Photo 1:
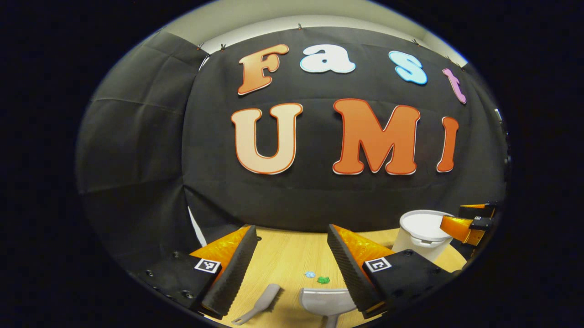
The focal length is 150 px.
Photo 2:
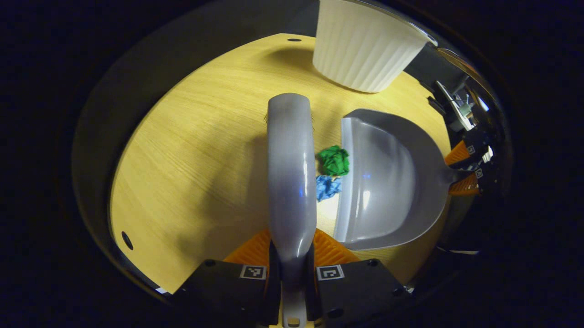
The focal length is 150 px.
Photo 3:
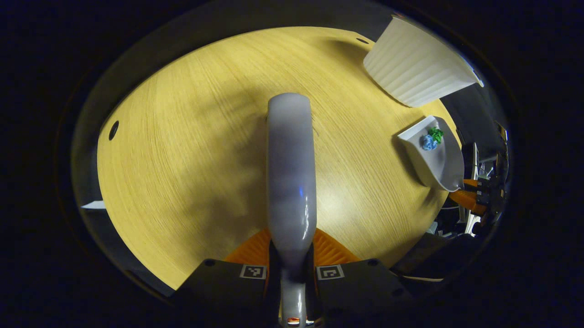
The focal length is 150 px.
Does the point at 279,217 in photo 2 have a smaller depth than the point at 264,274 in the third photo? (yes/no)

No.

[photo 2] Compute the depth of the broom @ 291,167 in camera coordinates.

About 10.4 cm.

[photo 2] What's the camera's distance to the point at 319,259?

About 8.1 cm.

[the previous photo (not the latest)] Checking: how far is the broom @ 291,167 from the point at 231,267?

About 9.0 cm.

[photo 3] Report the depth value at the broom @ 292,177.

About 10.1 cm.

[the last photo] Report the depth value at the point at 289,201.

About 9.7 cm.

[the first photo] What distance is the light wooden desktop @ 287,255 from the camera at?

About 44.9 cm.

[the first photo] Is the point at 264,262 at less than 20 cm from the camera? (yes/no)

No.

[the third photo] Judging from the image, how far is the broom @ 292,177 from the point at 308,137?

About 3.8 cm.

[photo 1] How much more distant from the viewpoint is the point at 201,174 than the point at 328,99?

About 12.9 cm.

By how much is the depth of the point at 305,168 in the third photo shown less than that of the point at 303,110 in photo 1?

37.9 cm.

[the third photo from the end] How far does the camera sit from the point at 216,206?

About 61.9 cm.

